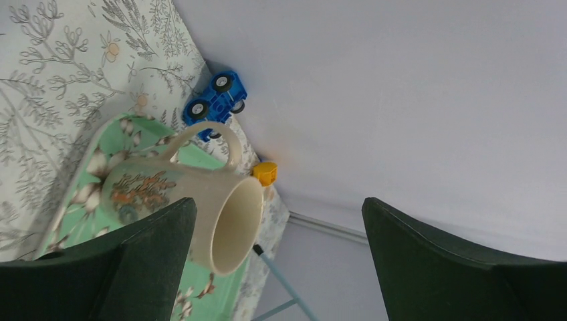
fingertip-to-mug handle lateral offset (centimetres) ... 8.2 to the left
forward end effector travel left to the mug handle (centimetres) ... 11.8
